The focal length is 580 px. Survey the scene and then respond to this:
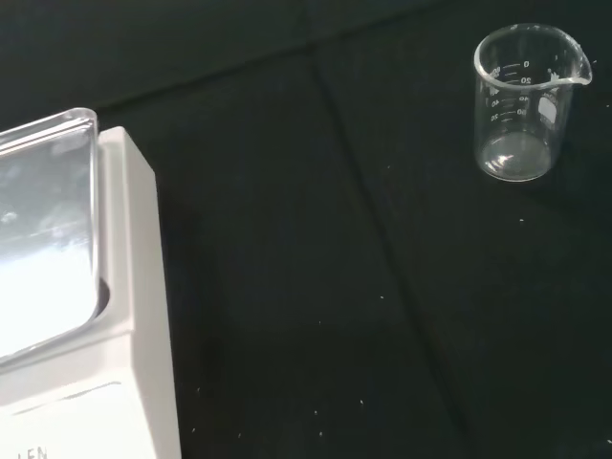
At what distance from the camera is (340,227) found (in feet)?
1.200

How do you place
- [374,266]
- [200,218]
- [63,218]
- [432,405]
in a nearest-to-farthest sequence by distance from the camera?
[432,405] < [63,218] < [374,266] < [200,218]

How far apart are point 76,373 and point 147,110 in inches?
9.99

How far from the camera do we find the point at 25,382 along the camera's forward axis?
0.913ft

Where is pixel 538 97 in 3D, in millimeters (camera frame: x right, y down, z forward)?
(120, -70, 307)

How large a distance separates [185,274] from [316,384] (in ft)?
0.374

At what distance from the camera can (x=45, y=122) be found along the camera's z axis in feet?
1.178

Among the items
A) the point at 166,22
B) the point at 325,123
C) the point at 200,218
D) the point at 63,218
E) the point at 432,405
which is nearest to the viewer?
the point at 432,405

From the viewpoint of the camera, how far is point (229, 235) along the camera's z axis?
0.379 m

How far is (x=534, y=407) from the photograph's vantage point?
0.925ft

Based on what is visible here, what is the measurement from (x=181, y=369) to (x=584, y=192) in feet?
0.837

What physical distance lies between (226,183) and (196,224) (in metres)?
0.038

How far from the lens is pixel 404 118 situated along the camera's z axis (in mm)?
410

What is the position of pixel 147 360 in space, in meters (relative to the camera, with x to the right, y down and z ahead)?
(-0.080, 0.065, 0.293)

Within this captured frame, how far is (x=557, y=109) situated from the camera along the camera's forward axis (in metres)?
0.315

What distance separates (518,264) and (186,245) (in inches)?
8.03

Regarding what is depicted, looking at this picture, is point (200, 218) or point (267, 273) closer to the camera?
point (267, 273)

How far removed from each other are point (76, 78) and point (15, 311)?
0.292 meters

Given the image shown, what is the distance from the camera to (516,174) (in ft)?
1.169

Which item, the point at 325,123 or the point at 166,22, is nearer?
the point at 325,123

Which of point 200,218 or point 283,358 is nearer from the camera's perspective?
point 283,358

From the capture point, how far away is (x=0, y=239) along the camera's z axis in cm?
31.6

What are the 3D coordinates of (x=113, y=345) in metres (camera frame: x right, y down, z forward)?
(-0.093, 0.055, 0.280)
